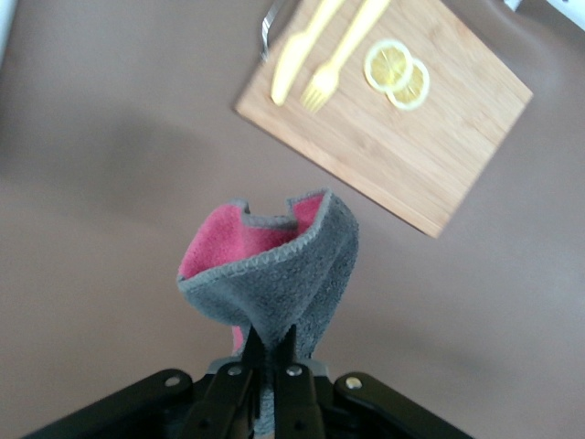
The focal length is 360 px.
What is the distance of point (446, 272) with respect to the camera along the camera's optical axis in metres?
0.55

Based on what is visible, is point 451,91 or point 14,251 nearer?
point 14,251

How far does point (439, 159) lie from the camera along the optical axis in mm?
482

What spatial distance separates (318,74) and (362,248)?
0.24m

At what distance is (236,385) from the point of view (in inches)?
4.40

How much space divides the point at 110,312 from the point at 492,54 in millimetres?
597

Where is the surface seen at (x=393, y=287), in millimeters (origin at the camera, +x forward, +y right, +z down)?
(537, 149, 97)

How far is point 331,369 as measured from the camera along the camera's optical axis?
1.822 feet

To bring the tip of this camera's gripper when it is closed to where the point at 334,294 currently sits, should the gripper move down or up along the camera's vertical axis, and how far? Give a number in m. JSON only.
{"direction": "up", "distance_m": 0.031}

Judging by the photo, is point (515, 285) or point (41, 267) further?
point (515, 285)

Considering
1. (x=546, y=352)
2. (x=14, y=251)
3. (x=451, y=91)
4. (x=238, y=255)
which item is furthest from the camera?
(x=546, y=352)

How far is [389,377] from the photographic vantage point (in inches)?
23.06

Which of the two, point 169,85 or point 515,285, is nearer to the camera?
point 169,85

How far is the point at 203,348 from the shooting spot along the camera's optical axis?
1.622 feet

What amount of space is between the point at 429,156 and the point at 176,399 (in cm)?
45.3

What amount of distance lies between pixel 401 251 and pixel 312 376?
0.43 m

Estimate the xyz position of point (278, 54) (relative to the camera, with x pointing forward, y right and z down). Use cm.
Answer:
(39.7, -1.9, -19.0)

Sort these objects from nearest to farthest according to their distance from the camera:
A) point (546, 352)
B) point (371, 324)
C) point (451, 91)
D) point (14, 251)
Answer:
point (14, 251) → point (451, 91) → point (371, 324) → point (546, 352)

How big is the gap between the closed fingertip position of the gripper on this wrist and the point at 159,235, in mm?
318

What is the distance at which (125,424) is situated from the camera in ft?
0.31

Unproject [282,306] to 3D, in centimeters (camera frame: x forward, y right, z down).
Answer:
(14.3, -0.5, 3.4)

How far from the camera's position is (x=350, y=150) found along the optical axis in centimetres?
44.8

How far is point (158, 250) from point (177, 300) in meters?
0.07

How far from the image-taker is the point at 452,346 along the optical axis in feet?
1.96

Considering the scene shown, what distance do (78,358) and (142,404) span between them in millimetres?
446

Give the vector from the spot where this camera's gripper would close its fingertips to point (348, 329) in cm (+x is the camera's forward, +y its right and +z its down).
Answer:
(37.7, 9.2, 10.0)

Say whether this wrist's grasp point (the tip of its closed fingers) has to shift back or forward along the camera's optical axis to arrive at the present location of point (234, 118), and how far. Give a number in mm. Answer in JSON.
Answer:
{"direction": "forward", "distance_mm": 253}
